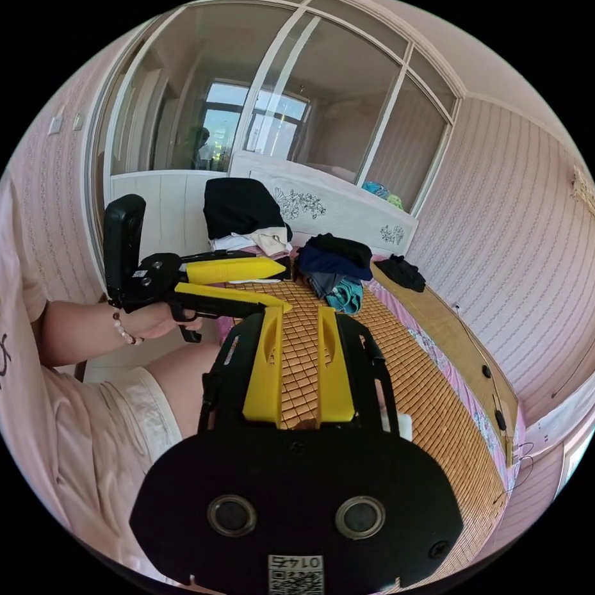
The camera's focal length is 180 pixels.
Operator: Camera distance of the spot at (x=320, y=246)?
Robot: 81.9 cm.
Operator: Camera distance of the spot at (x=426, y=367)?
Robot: 70.9 cm.
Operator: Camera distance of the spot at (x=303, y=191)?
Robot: 105.2 cm.
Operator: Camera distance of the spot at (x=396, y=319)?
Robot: 94.0 cm.
